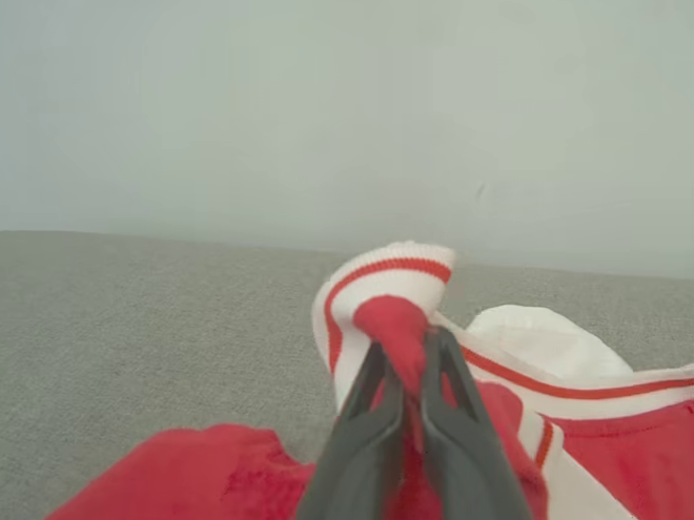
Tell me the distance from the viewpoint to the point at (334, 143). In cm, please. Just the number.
53

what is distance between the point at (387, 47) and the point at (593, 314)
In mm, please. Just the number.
297

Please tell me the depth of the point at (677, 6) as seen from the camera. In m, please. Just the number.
0.36

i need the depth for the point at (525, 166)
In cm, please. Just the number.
46

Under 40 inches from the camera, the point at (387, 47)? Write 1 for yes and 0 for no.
1

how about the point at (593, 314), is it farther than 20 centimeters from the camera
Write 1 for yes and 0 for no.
1

